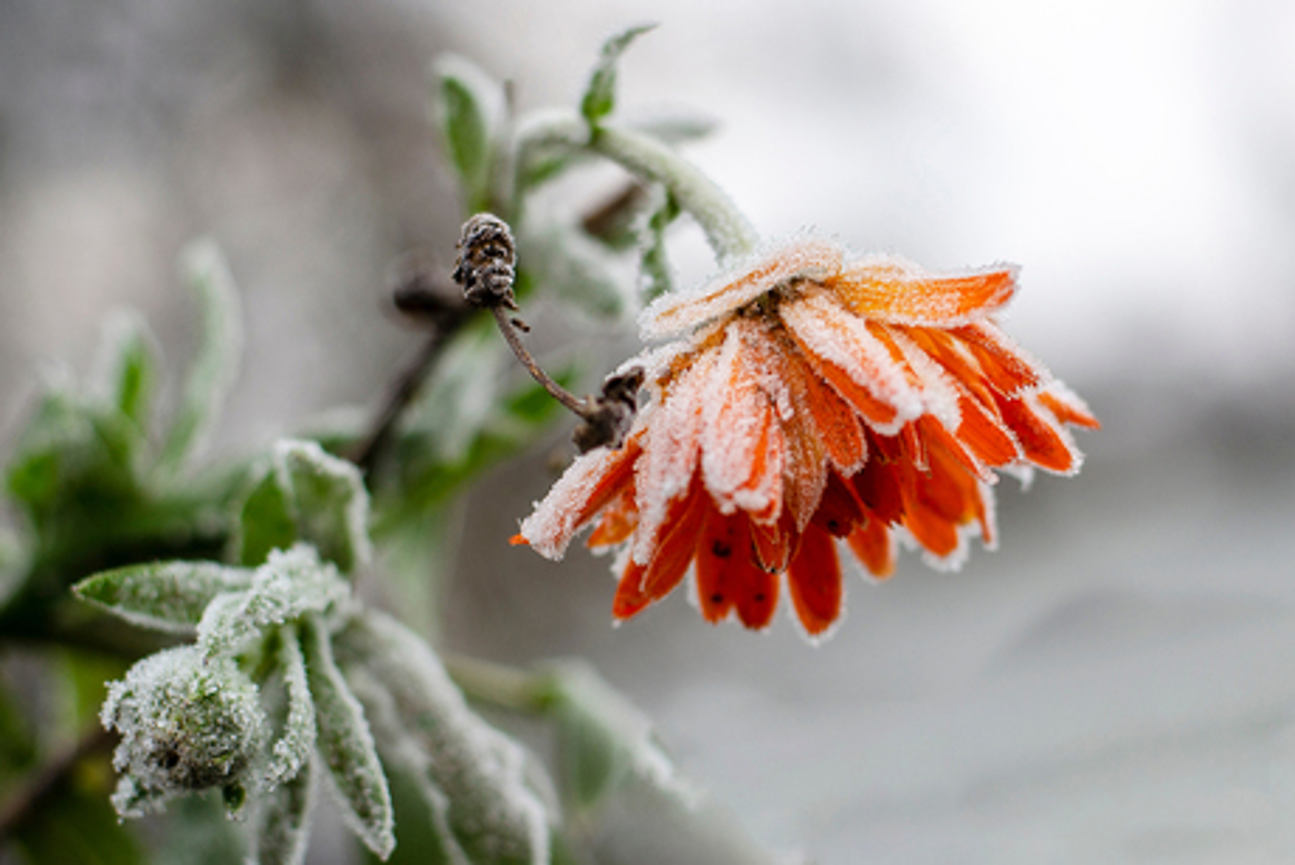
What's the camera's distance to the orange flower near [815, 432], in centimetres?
Roughly 10.6 centimetres from the viewpoint.
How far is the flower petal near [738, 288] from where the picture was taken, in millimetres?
I'd estimate 111 millimetres.
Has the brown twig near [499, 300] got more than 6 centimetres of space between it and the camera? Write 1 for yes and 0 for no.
1
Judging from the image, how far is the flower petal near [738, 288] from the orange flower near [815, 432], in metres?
Around 0.015 metres, point to point.
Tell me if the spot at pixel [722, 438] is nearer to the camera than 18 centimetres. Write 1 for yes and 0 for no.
1
